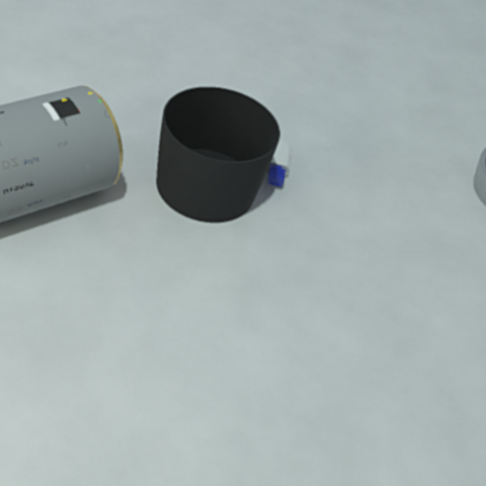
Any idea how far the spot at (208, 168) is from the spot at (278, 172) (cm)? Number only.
9.4
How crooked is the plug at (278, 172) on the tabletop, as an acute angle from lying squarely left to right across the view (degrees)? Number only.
84
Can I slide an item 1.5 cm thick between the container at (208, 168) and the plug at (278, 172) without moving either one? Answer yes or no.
no
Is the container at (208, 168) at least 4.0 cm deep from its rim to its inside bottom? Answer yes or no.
yes
